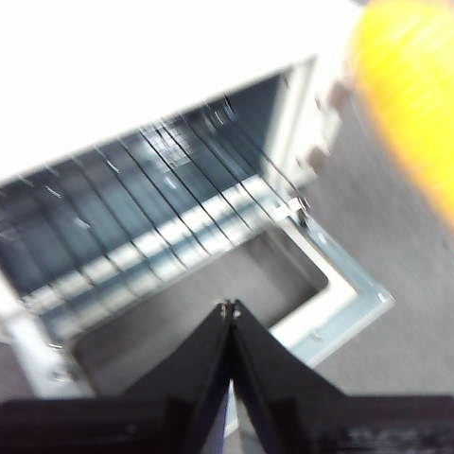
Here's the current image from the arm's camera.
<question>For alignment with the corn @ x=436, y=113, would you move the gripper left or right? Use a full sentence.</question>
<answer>To bring the tool in line with the corn @ x=436, y=113, nudge it right.</answer>
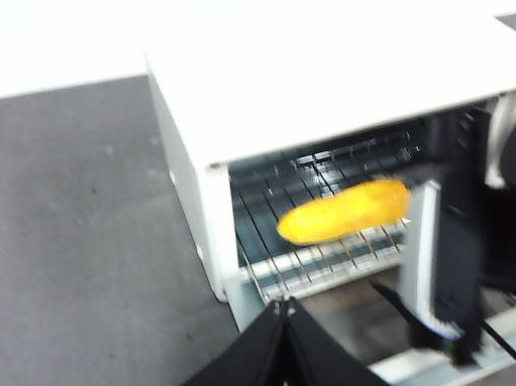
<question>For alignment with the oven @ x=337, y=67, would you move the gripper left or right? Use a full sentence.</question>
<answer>To bring the tool in line with the oven @ x=337, y=67, nudge it right.</answer>
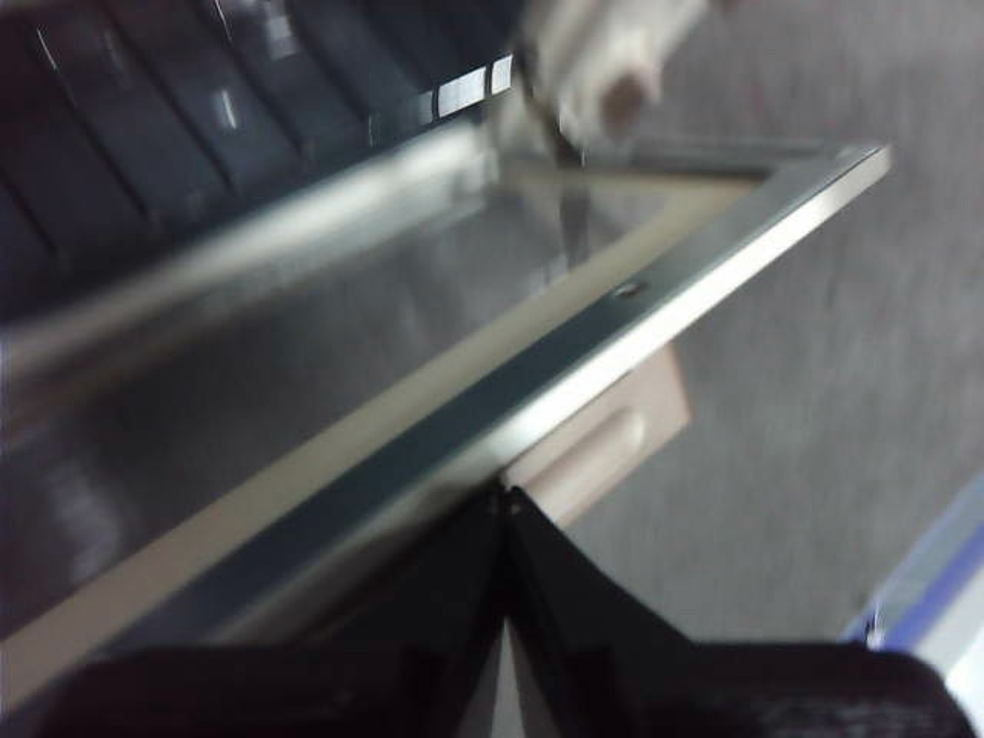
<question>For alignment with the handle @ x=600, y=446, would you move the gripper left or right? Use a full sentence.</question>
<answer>To bring the tool in line with the handle @ x=600, y=446, nudge it right.</answer>
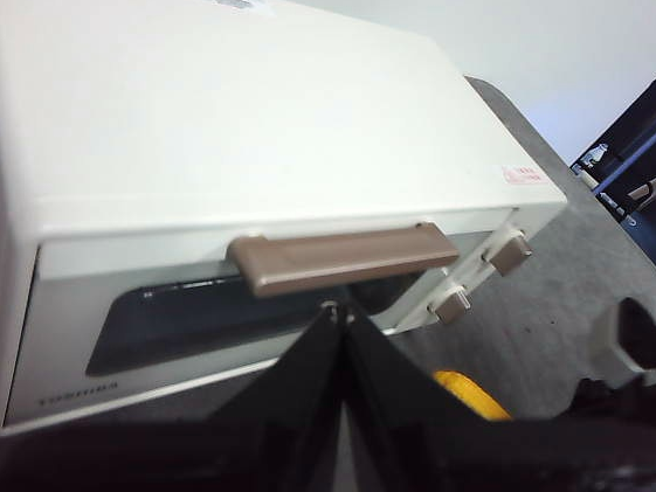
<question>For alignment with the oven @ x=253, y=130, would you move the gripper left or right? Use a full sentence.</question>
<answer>To bring the tool in line with the oven @ x=253, y=130, nudge it left.</answer>
